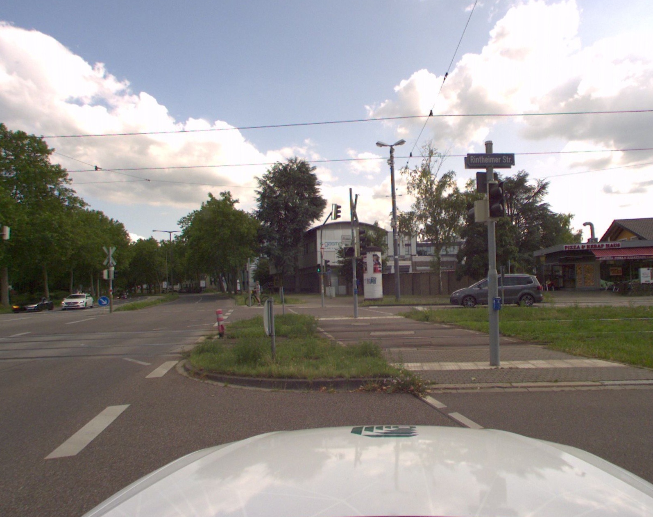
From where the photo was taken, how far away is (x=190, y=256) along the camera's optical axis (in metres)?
68.2

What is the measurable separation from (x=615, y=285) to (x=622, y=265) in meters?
6.64

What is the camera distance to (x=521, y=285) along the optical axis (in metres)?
19.3

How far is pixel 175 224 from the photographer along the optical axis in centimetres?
7227

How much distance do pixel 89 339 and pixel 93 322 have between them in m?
7.70

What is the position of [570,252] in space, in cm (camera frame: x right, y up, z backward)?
(2077, 51, -3132)

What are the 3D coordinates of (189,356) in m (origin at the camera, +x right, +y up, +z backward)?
(-2.72, -2.00, -8.50)

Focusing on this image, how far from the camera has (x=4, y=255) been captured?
41.5m

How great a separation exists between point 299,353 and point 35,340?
10630 millimetres

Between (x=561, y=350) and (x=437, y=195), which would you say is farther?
(x=437, y=195)

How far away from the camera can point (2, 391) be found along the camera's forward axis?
651 centimetres

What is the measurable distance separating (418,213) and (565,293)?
45.9 feet

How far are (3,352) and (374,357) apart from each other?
33.0 feet

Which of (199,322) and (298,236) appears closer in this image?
(199,322)

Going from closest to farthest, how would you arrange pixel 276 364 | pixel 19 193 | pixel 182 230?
pixel 276 364 → pixel 19 193 → pixel 182 230

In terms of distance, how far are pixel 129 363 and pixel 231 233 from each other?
144 ft

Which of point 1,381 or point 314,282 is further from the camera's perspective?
point 314,282

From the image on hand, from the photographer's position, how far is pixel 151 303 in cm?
3926

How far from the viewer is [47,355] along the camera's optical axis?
10.4 metres

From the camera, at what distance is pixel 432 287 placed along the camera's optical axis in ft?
127

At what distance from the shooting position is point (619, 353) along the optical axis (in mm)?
6160

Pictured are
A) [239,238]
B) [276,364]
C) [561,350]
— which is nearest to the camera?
[276,364]

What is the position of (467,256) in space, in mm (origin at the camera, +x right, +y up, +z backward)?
(12061, 203, -32403)
